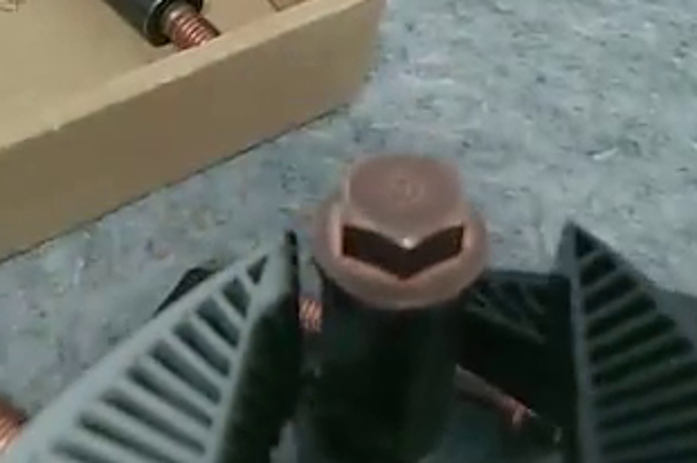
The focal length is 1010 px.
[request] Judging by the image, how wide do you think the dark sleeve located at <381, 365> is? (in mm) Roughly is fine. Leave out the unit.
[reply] 16
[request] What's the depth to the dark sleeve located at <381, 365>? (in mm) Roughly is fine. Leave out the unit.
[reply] 115
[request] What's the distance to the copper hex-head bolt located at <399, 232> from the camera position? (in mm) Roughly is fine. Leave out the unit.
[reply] 107
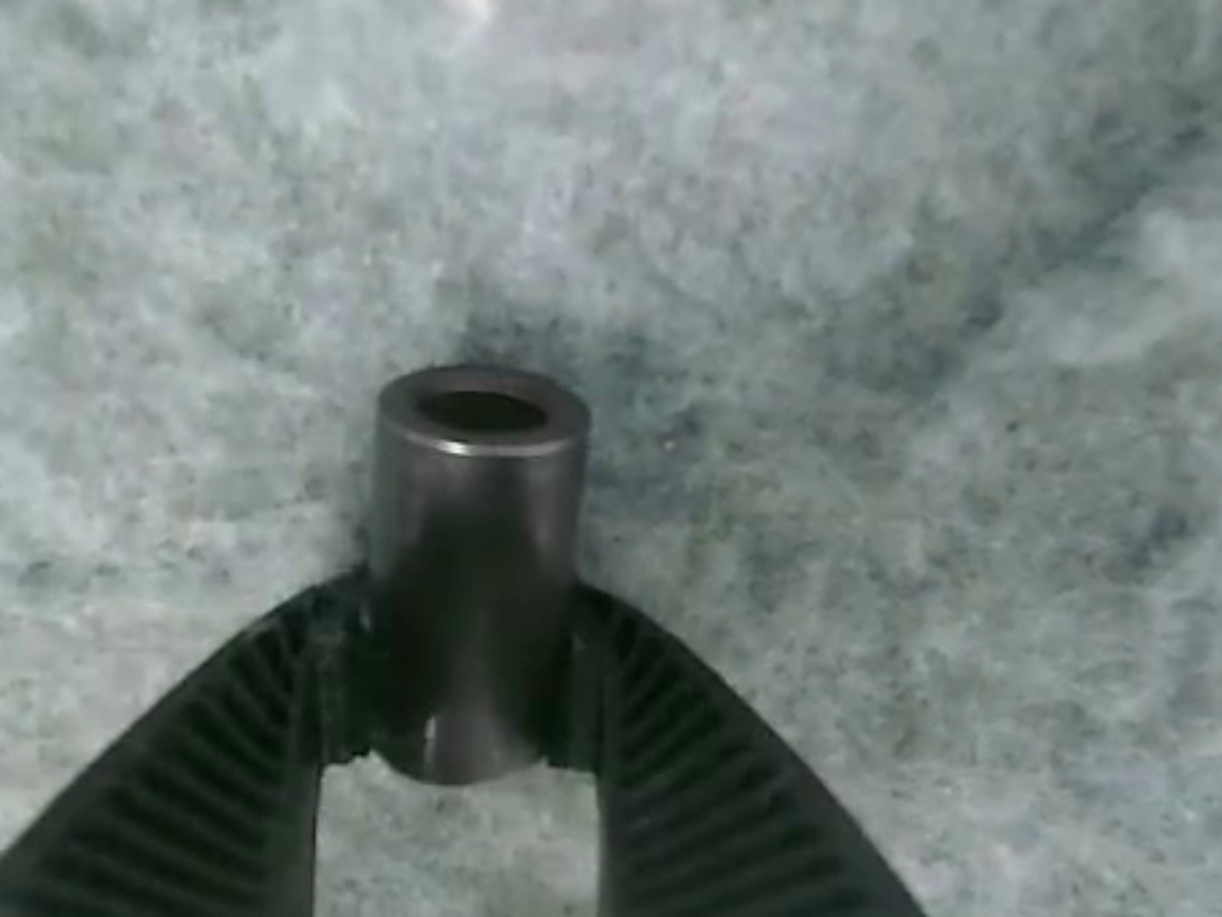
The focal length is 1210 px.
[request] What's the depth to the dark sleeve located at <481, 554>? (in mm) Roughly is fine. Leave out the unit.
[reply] 103
